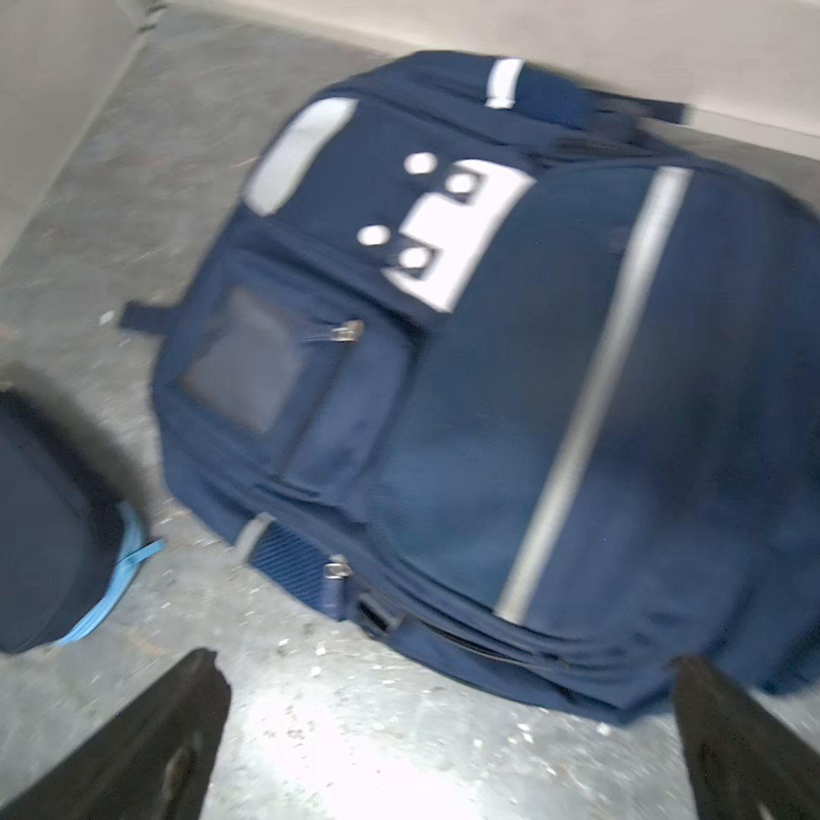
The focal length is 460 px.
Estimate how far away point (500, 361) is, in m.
0.243
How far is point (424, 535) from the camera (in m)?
0.242
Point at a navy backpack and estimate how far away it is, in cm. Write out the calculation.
Location: (531, 391)
Endpoints: (381, 639), (716, 162)
Size in pixels = sqrt((716 - 381)^2 + (639 - 162)^2) = 583 px
Real size: about 31.2 cm
Distance = focal length * real size / size in pixels = 460 * 31.2 / 583 = 24.6 cm
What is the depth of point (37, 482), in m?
0.333
